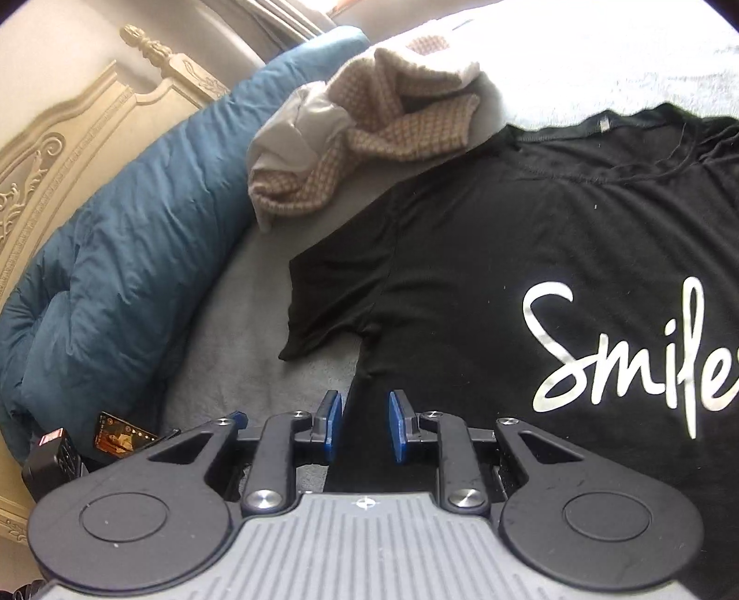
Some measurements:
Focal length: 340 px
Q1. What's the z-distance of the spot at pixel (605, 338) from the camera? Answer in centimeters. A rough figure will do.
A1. 18

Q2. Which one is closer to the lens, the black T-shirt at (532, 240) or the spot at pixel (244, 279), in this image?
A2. black T-shirt at (532, 240)

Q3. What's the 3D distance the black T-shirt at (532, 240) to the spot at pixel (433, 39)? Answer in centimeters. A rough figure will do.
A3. 51

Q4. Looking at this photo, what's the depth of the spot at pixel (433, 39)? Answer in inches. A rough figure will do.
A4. 20

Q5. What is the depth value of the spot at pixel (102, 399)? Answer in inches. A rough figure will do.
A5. 17

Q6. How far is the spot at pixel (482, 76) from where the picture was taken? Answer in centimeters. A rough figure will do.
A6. 41

